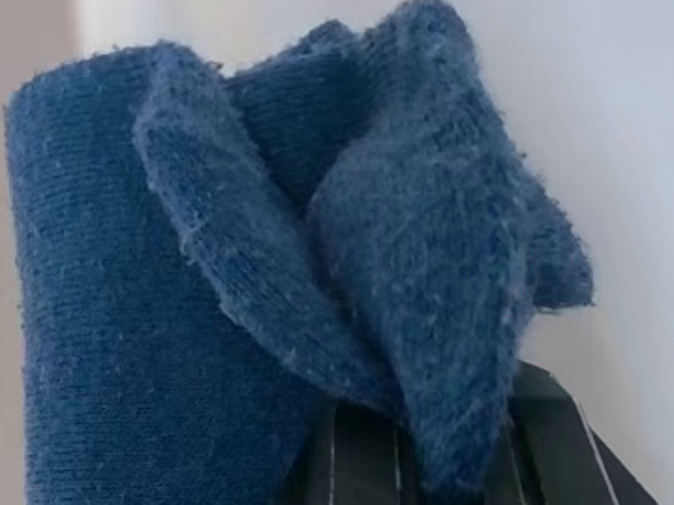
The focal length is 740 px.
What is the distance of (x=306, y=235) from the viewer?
0.314ft

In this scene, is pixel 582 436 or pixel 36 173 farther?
pixel 36 173

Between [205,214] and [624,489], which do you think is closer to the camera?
[624,489]

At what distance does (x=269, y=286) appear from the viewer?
0.266 ft

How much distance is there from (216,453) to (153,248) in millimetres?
28

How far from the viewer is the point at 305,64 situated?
10.7cm

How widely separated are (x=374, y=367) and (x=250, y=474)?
0.091 ft

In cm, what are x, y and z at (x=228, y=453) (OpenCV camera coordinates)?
(-1.4, 2.5, 9.1)

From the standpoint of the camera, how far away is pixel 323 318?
0.078 meters

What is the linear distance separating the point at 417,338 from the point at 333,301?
0.017 meters

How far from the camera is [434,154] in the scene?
75 millimetres

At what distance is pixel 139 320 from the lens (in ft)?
0.316

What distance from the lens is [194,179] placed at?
0.092 metres

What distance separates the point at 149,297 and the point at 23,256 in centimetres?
2.3

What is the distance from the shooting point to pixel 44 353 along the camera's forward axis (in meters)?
0.098

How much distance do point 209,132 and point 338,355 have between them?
40 mm

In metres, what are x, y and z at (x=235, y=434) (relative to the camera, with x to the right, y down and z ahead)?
(-0.013, 0.023, 0.091)

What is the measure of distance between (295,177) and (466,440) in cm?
5.3

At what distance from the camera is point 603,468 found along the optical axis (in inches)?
2.52

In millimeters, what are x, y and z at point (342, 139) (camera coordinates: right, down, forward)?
(1, -16, 105)

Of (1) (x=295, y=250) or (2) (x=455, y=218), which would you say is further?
(1) (x=295, y=250)
